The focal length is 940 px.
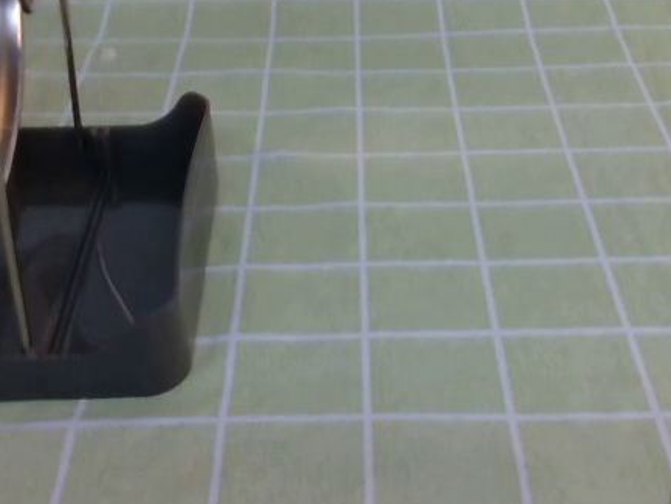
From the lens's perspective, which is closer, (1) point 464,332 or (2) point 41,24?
(1) point 464,332

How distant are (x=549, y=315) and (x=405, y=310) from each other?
0.060 meters

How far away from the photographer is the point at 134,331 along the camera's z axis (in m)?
0.335

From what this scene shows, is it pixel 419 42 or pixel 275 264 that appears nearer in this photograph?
pixel 275 264

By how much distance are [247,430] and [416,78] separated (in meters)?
0.269

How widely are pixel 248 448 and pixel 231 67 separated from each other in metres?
0.277

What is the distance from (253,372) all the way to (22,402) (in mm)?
85

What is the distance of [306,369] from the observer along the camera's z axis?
362 mm

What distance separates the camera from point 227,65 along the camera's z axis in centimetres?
54.7

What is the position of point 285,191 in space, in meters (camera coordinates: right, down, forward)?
(-0.024, -0.029, 0.453)

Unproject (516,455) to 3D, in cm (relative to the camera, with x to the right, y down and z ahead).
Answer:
(6.4, 7.2, 33.1)

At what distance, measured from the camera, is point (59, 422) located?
342 mm

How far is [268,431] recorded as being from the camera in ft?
1.111

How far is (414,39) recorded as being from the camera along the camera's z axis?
57.5 cm

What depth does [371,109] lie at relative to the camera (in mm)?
513

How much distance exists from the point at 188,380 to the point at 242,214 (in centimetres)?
10.6

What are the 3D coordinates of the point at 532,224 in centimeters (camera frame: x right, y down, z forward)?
(9.1, -1.3, 43.4)

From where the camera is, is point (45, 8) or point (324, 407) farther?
point (45, 8)

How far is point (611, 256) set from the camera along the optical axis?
416mm

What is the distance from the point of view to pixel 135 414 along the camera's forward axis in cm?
34.5

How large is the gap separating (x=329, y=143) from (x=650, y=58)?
21.3 cm
